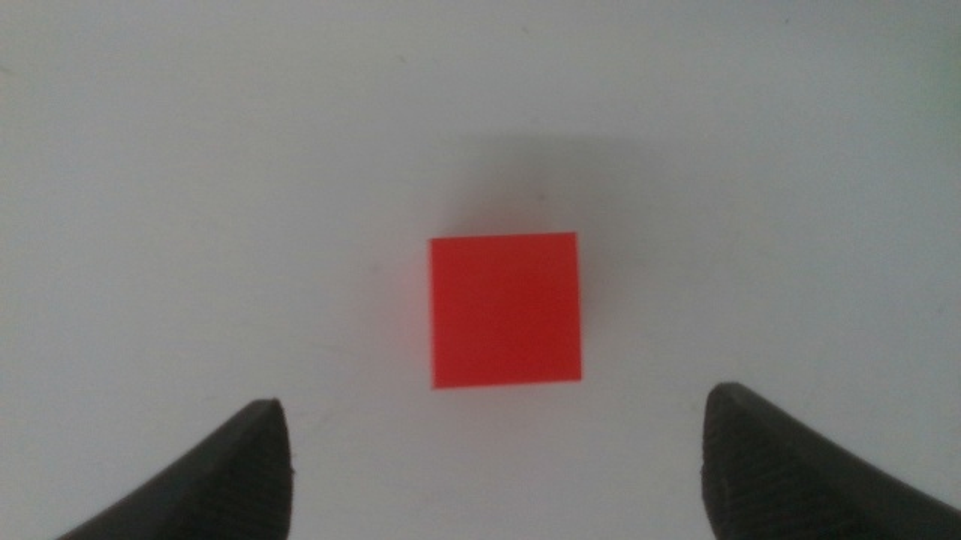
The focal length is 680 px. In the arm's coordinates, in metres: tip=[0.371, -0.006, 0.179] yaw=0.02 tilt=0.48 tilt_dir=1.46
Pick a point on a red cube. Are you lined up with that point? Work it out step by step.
Red cube: at (506, 309)
Where the gripper would land: (478, 389)
Offset right in the image ≈ 0.011 m
Offset up in the image ≈ 0.026 m
Image right, in the arm's axes = (cos(yaw), sin(yaw)) = (cos(0.02), sin(0.02)) = (1.000, 0.020)
Image up, in the arm's axes = (-sin(yaw), cos(yaw)) = (-0.020, 1.000)
Move = offset right * image right + offset up * image up = 0.011 * (1.000, 0.020) + 0.026 * (-0.020, 1.000) = (0.010, 0.026) m
Goal = tip + move = (0.371, -0.006) + (0.010, 0.026) = (0.381, 0.020) m
Length of the move = sqrt(0.010^2 + 0.026^2) = 0.028 m
Lined up (within 0.02 m)? 0.028 >= 0.02, so no
